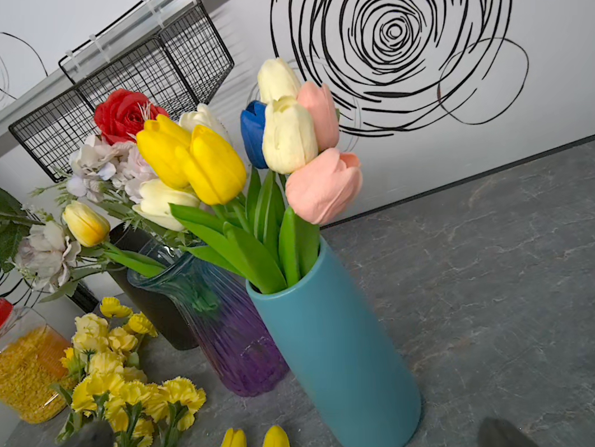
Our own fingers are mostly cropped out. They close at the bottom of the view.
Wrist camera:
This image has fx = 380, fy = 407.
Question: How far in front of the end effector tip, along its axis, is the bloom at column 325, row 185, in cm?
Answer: Roughly 13.4 cm.

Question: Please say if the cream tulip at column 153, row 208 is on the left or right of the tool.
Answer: Left.

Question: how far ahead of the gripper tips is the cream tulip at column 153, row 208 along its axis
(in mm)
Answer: Roughly 172 mm.

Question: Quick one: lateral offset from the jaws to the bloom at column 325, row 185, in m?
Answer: Right by 0.014 m.

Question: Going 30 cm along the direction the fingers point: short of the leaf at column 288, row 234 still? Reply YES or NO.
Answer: NO.

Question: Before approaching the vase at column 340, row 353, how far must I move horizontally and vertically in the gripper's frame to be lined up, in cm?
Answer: Right by 3.2 cm and down by 13.0 cm.

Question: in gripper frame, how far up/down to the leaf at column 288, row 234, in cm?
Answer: Down by 2.8 cm.

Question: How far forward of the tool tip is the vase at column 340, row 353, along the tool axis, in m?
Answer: Roughly 0.161 m.

